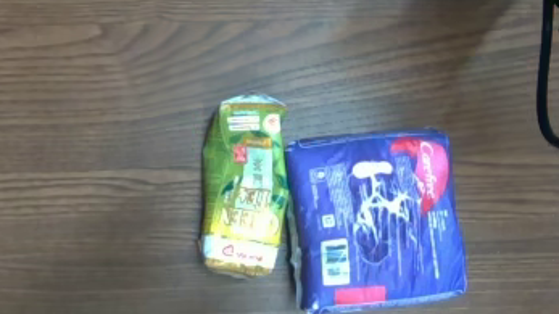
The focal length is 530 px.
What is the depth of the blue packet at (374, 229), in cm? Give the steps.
Physical size ≈ 12.4 cm
Edge pixels: (365, 136), (383, 306)
Size in the image = √((383 − 365)² + (306 − 136)²) = 171 px
Distance from the camera = focal length × physical size ÷ size in the image = 530 × 12.4 ÷ 171 = 38.4 cm
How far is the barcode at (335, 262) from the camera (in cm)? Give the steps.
Physical size ≈ 3.1 cm
Edge pixels: (335, 240), (335, 284)
Size in the image = 284 − 240 = 44 px
Distance from the camera = focal length × physical size ÷ size in the image = 530 × 3.1 ÷ 44 = 37.3 cm
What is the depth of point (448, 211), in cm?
38.2
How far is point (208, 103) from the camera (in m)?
0.437
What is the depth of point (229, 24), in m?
0.442
